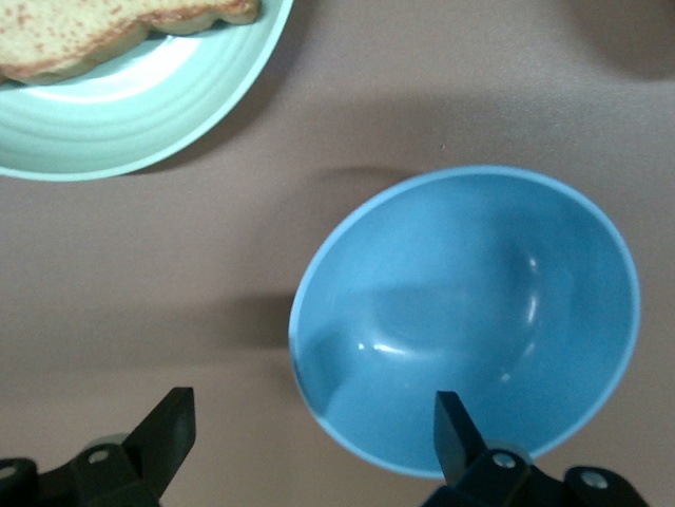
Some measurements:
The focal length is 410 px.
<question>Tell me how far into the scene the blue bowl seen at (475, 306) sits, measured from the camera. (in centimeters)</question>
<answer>20.5 cm</answer>
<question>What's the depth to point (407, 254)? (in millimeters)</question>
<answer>197 mm</answer>
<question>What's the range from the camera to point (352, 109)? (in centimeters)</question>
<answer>18.2 cm</answer>
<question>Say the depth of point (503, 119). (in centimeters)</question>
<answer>18.6 cm</answer>
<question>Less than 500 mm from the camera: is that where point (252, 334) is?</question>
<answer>yes</answer>
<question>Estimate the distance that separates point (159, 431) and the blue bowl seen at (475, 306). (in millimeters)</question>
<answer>150 mm</answer>
